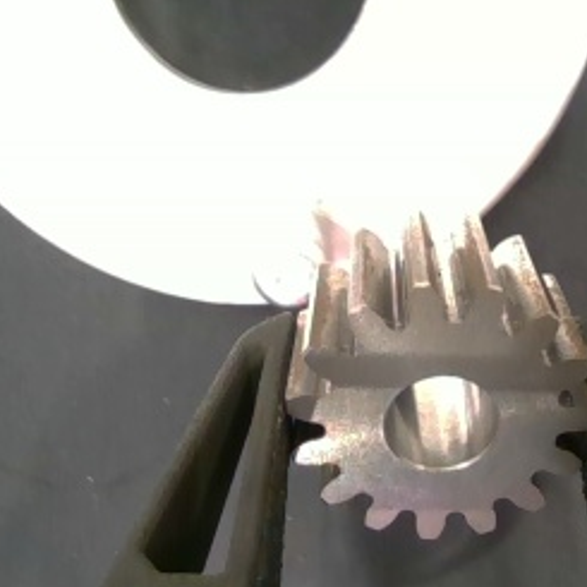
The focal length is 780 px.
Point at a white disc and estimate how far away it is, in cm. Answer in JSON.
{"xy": [164, 173], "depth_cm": 16.3}
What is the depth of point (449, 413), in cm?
11.2
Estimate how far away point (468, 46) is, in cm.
15.8
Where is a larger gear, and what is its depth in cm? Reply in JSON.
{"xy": [442, 367], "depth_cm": 10.0}
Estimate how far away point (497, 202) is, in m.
0.18
